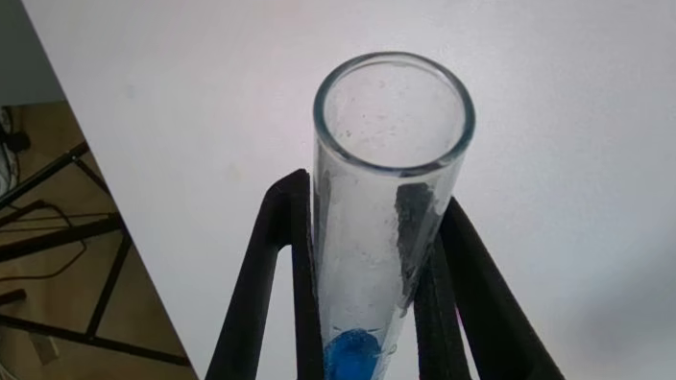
The white table @ [660, 210] lies at roughly 10.4 inches from the camera.
Pixel [209, 122] lies at roughly 15.5 inches from the camera.
Pixel [626, 86] lies at roughly 10.4 inches from the camera.
Pixel [642, 240] lies at roughly 10.6 inches from the camera.
Pixel [97, 83] lies at roughly 17.6 inches from the camera.
Pixel [183, 192] lies at roughly 16.4 inches from the camera.
